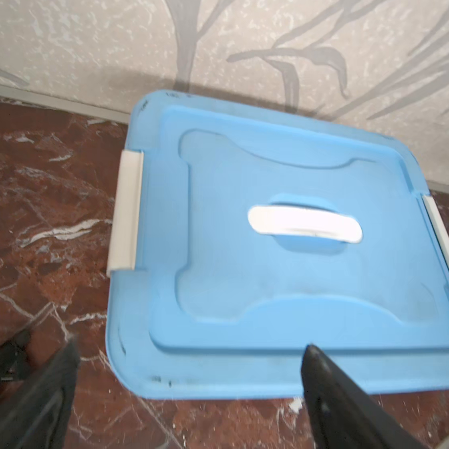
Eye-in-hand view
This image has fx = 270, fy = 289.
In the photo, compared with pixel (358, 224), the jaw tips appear lower.
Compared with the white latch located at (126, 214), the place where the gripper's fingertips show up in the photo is lower.
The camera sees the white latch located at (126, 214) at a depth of 205 millimeters.
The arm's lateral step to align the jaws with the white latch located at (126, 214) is 45 millimeters left.
